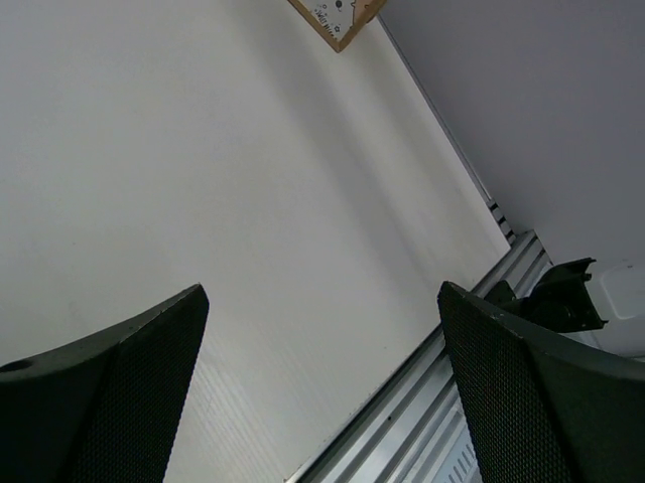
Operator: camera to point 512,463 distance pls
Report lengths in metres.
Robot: 0.090 m
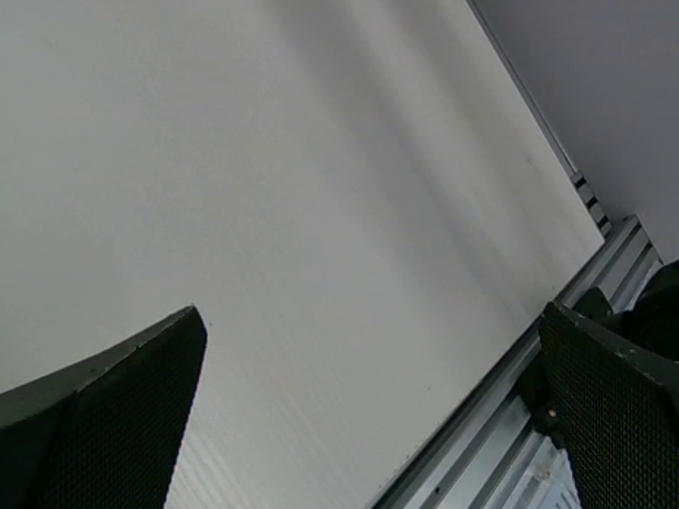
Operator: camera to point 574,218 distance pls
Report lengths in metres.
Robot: 0.649 m
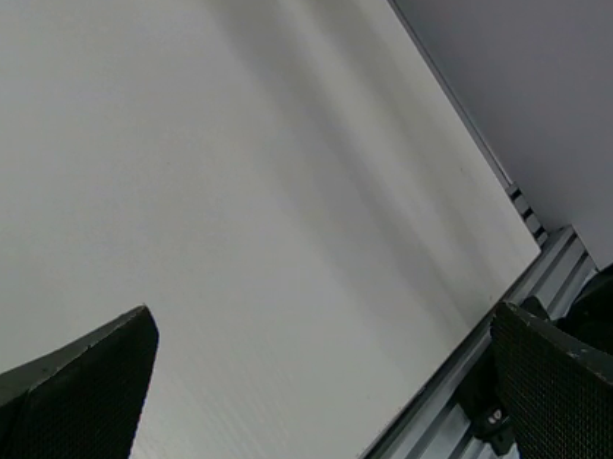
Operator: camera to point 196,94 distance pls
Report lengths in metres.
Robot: 0.443 m
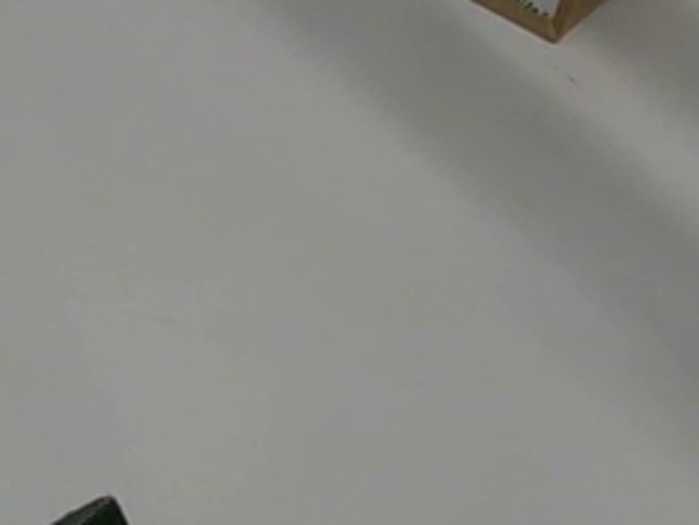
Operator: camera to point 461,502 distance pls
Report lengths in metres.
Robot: 0.400 m
